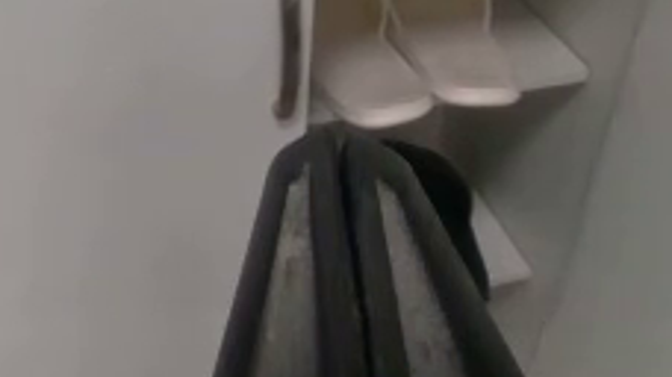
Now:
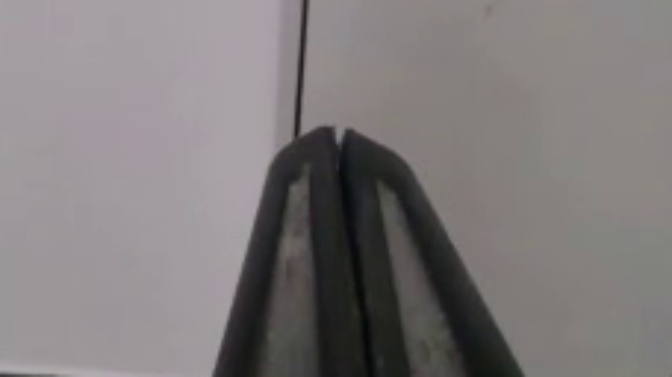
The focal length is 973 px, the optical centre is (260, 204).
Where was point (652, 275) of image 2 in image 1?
[238, 207]
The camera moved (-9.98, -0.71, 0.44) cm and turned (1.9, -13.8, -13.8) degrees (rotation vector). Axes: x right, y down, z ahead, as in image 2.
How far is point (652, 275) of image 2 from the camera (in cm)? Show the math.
In image 1: (238, 207)
Lens distortion: small
Corrected for the turn = (238, 207) rotated by (-1.9, 13.8, 13.8) degrees = (469, 263)
Disparity in x = 469 - 652 = -183 px
Pixels from centre = 469 - 260 = 209 px
Depth = (focal length * move right - pixels from centre * move ahead) / disparity = (973 * (-9.98) - 209 * 0.44) / (-183) = (-9710.54 - 91.96) / (-183) = -9802.5 / (-183) = 53.6 cm
